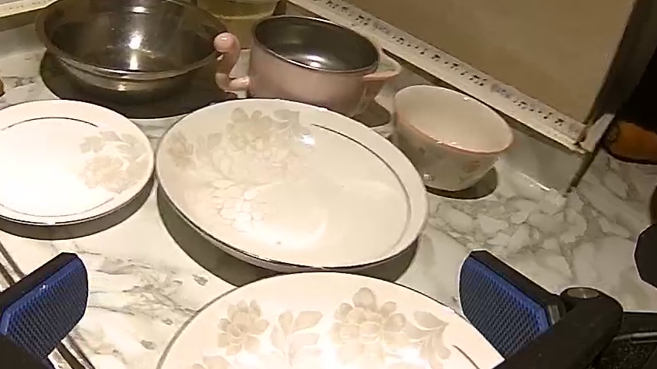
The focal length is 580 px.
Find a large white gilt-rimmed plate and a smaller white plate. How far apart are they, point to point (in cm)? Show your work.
Large white gilt-rimmed plate: at (289, 185), depth ≈ 46.4 cm
Smaller white plate: at (52, 160), depth ≈ 43.1 cm
Offset in the image plane ≈ 18.6 cm
Depth offset = 46.4 - 43.1 = 3.3 cm
Straight-line distance = √(offset in the image plane² + depth offset²) = √(18.6² + 3.3²) = 18.9 cm
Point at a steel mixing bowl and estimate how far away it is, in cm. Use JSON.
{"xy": [134, 45], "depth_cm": 59.1}
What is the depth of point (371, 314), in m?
0.330
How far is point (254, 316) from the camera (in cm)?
31.5
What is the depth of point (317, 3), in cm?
68.3
